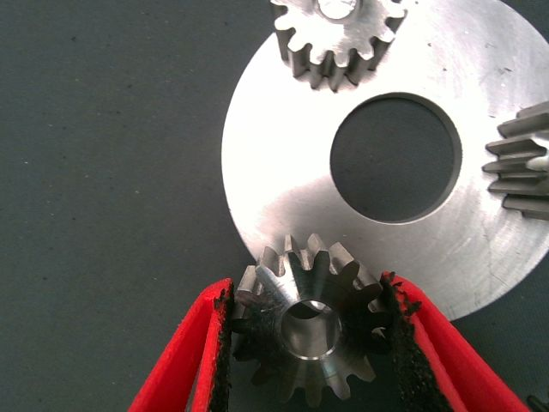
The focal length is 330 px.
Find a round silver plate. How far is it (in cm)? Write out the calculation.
Location: (283, 197)
Opposite edges: (222, 160), (493, 160)
Size in the image = 493 - 222 = 271 px
Real size ≈ 10.5 cm
Depth = focal length × real size / size in the image = 330 × 10.5 / 271 = 12.8 cm
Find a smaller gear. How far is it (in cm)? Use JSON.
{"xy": [309, 330], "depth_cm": 9.4}
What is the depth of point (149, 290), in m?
0.145
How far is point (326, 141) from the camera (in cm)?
13.0
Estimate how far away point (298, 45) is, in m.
0.103
